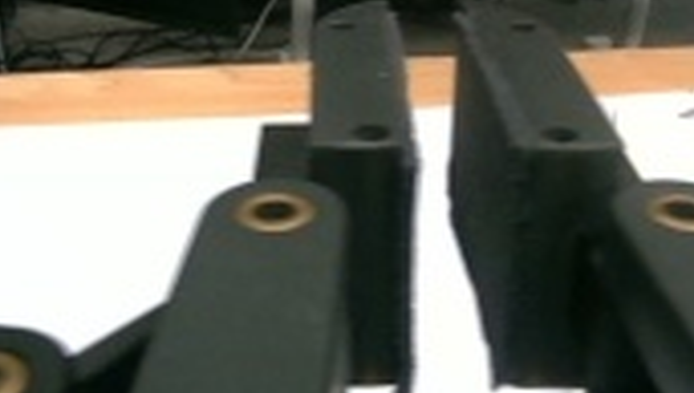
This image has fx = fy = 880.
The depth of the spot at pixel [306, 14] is 181.6 centimetres.
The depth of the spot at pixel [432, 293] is 33.7 centimetres.
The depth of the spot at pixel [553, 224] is 8.5 centimetres.
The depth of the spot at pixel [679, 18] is 232.0 centimetres.
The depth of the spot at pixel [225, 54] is 201.0 centimetres.
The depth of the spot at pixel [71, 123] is 46.4 centimetres.
